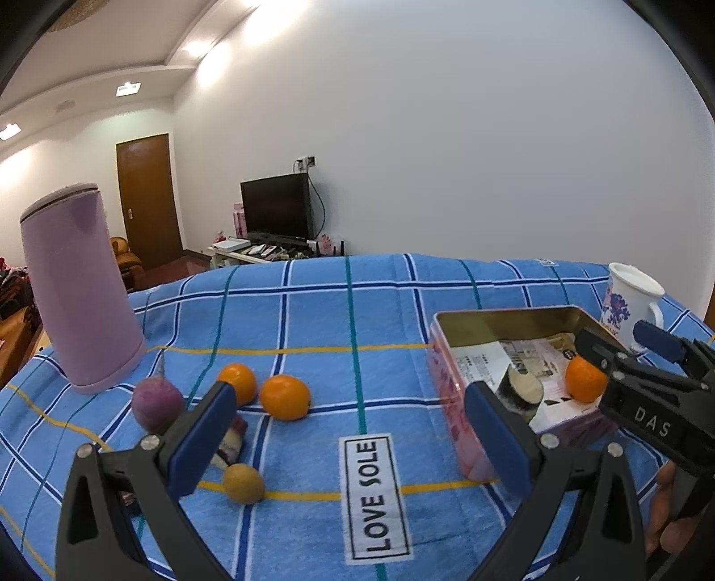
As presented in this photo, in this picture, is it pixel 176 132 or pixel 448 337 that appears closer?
pixel 448 337

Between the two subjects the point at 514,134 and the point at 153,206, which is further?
the point at 153,206

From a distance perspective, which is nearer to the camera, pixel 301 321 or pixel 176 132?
pixel 301 321

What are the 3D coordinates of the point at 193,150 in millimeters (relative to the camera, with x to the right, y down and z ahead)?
(-2012, -2008, 2685)

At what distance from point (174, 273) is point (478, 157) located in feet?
12.190

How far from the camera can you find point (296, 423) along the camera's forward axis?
20.1cm

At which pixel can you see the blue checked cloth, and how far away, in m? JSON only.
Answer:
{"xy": [358, 313], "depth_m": 0.309}

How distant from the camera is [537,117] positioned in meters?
0.761

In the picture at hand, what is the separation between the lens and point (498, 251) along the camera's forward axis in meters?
1.155

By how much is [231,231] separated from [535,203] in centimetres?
271.4

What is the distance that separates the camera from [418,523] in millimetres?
119

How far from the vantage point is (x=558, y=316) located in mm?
254

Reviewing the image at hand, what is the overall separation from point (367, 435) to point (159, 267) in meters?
4.512

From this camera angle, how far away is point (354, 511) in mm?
130

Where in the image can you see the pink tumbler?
(81,291)

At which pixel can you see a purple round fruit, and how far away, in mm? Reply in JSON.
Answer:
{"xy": [157, 405], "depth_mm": 157}

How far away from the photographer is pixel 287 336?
295 millimetres

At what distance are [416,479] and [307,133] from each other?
194.1 cm

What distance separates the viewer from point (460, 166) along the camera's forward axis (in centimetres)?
110.9

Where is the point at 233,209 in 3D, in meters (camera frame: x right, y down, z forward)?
(-1.184, -0.976, 2.476)
